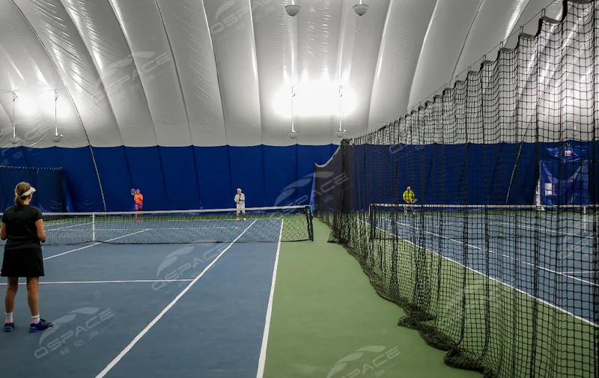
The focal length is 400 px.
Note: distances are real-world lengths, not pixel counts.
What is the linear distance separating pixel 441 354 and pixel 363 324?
3.80ft

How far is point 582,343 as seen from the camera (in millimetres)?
4227

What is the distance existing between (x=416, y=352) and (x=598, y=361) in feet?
5.51

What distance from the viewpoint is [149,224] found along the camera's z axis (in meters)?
19.8

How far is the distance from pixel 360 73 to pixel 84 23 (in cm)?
1295

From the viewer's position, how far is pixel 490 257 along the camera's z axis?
31.5 ft

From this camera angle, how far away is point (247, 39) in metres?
18.4

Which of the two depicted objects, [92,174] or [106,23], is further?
[92,174]

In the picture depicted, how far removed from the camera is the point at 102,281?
25.8ft

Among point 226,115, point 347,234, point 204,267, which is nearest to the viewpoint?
point 204,267

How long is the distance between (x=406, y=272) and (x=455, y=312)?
8.74ft

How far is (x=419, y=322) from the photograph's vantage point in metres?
5.03

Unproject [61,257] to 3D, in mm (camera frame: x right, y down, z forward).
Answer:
(-6298, 1799, 10547)

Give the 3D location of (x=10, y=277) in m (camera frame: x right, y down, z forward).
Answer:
(-3.63, 1.11, 5.02)

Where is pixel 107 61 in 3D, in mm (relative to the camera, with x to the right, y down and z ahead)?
(-9130, -6051, 18984)

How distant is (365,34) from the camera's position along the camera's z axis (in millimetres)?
18906

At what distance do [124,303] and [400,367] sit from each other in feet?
14.6

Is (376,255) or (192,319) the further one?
(376,255)

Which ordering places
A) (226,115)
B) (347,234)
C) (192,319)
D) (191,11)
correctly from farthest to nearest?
(226,115), (191,11), (347,234), (192,319)

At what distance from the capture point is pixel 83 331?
17.0ft

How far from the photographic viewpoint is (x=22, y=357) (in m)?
4.38

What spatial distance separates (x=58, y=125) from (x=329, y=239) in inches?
704

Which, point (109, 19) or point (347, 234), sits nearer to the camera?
point (347, 234)
